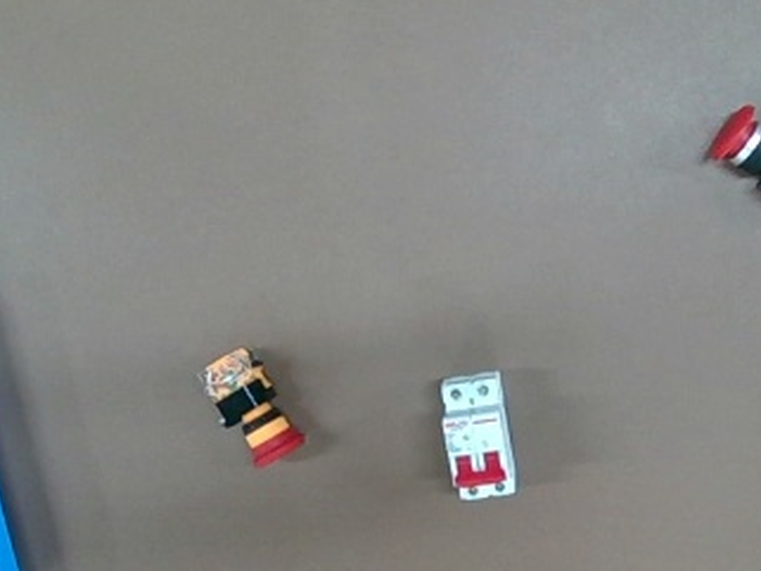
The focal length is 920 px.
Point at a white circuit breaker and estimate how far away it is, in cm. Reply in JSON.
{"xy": [475, 422], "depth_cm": 56.2}
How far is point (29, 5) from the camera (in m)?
0.591
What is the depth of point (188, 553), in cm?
65.9
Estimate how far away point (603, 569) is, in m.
0.640
